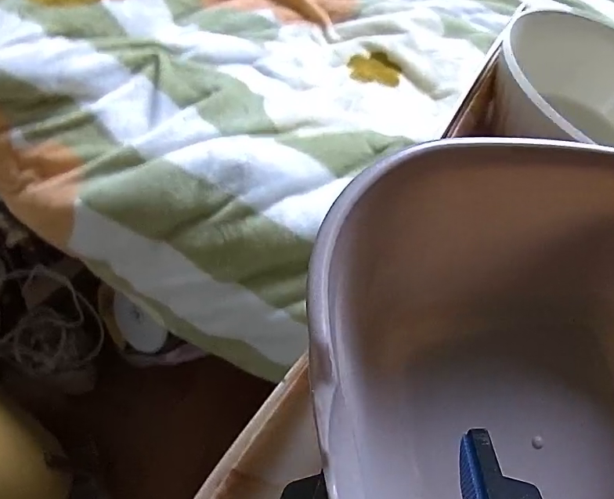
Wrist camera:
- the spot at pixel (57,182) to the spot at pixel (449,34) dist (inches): 19.9
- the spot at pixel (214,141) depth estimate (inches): 19.1
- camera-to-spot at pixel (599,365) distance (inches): 6.1
